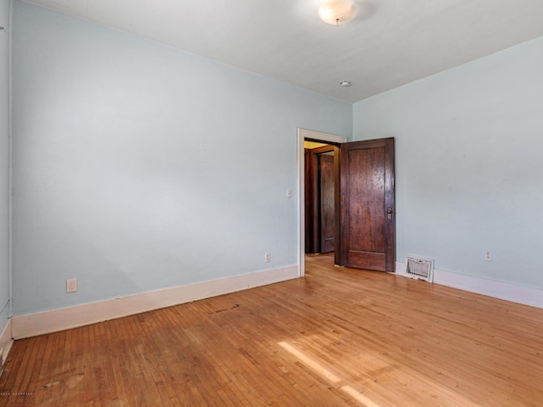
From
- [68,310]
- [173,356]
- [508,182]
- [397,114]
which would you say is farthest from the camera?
[397,114]

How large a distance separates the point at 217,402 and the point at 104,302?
1773 mm

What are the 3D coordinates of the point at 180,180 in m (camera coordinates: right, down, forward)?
(-1.04, -0.27, 3.17)

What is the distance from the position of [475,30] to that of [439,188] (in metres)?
1.92

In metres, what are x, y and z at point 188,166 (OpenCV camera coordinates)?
(-0.96, -0.43, 3.23)

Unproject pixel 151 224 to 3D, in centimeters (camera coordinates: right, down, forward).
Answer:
(-129, 23, 300)

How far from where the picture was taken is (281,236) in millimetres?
4001

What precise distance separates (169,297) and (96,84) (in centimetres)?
232

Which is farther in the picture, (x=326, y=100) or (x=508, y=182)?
(x=326, y=100)

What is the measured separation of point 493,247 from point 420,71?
2492 millimetres

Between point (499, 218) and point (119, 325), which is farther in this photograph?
point (499, 218)

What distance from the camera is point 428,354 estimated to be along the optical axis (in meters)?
2.00

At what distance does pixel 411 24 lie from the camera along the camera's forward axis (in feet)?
8.63

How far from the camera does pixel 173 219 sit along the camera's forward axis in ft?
10.3

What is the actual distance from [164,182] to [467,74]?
4015mm

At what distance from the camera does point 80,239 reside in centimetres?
265

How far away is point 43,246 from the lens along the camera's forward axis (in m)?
2.50

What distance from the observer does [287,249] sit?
406cm

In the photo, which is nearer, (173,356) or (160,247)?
(173,356)

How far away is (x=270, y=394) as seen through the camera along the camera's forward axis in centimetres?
163

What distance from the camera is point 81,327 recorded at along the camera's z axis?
8.55 feet

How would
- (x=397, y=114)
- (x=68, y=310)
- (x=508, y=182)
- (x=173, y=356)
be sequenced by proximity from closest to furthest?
(x=173, y=356), (x=68, y=310), (x=508, y=182), (x=397, y=114)

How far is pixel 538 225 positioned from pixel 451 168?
1.14 metres
